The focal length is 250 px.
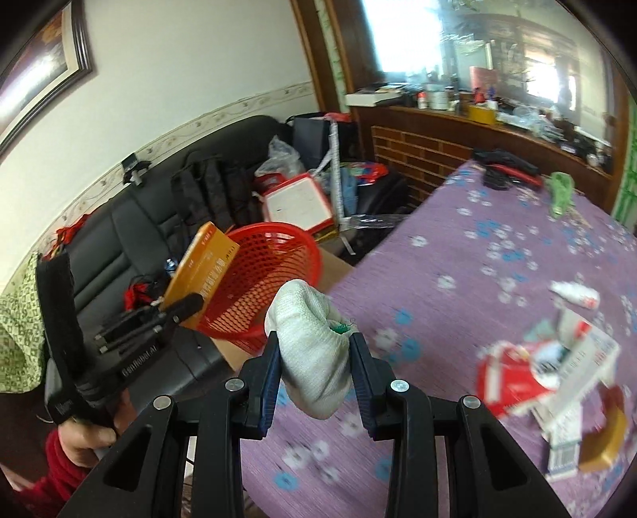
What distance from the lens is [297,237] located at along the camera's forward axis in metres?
0.361

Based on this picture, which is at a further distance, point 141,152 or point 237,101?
point 237,101

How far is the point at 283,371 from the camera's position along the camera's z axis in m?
0.102

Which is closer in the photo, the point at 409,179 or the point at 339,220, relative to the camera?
the point at 339,220

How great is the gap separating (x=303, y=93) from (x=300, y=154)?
2.128ft

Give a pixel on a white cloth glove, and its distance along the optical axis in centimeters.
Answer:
[313, 346], 10.0 centimeters

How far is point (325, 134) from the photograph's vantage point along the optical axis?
979 millimetres

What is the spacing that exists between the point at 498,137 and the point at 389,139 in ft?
1.766

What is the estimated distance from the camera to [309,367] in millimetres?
98

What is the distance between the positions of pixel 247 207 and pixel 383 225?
19.39 inches

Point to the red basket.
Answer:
(275, 279)

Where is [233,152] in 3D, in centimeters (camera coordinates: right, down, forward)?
(-38.7, -59.0, 102.8)

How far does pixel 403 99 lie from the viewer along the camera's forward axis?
0.783 m

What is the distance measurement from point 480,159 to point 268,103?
1.260 meters

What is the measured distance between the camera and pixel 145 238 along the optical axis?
884 millimetres

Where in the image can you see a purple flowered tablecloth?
[477,279]

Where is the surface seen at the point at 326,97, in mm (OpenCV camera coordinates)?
(73, -1027, 1142)

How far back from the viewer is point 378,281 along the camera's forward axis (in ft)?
1.017

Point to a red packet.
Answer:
(518, 374)

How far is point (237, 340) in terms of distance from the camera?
273mm

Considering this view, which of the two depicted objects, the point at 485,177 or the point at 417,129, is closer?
the point at 485,177
